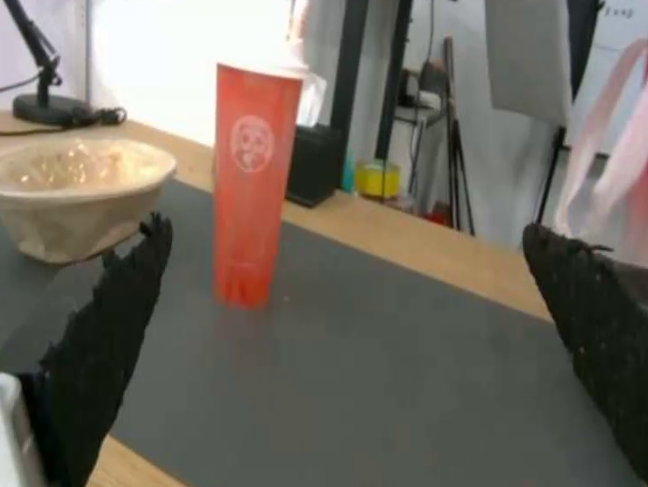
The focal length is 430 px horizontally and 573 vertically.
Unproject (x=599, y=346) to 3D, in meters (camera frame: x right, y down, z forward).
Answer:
(0.062, 0.017, 0.097)

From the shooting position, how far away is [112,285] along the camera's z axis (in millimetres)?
94

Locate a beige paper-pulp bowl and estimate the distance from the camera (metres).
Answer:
[69,192], 0.371 metres

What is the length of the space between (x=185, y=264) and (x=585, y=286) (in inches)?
17.98

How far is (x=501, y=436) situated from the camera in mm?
380

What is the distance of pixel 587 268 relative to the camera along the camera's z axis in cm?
10.1

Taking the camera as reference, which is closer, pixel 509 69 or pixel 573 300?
pixel 573 300

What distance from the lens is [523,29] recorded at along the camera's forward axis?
1.624 metres

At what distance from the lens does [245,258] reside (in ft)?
1.348

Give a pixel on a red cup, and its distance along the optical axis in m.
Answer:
(251, 182), 0.382 m

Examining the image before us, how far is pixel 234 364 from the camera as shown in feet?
1.254

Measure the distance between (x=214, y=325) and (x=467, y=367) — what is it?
0.874ft

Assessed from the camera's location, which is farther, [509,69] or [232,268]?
[509,69]

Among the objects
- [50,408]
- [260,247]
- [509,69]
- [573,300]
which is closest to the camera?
[50,408]

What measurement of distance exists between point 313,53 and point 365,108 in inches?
15.38

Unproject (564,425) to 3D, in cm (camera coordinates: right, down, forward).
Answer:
(22.8, 12.9, 41.0)

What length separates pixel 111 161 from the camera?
526mm

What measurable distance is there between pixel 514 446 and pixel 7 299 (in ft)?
1.539

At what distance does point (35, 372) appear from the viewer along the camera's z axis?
2.86 inches
